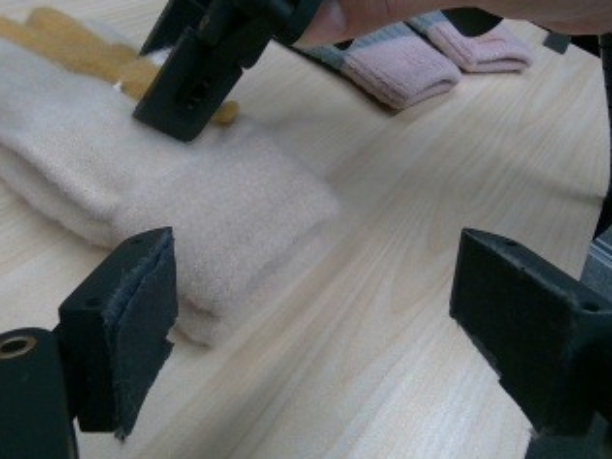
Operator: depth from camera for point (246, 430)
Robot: 140 millimeters.
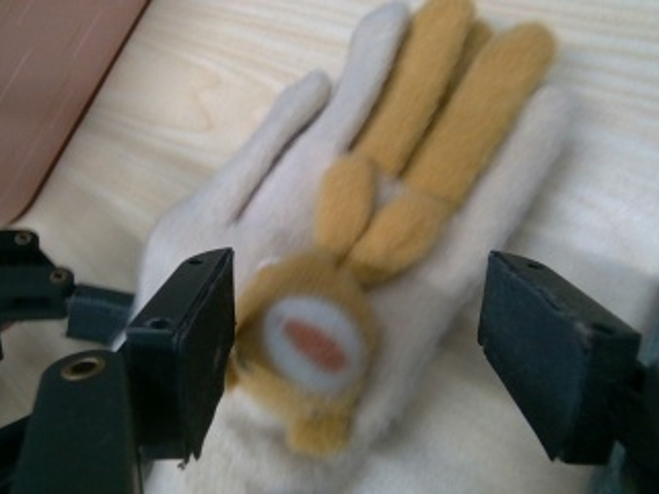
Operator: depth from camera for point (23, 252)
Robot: 164 millimeters.
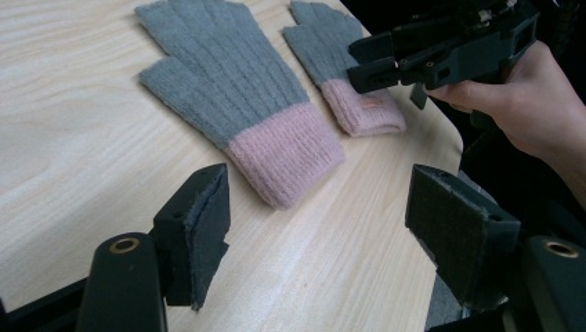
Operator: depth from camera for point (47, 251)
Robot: 121 millimeters.
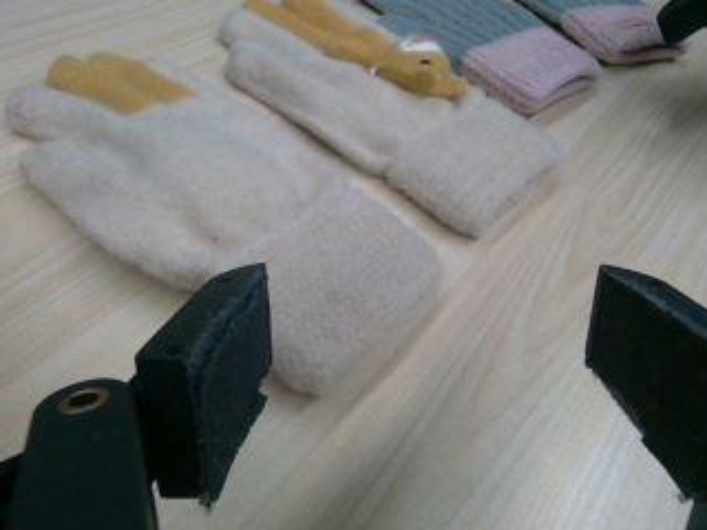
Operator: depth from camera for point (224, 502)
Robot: 138 millimeters.
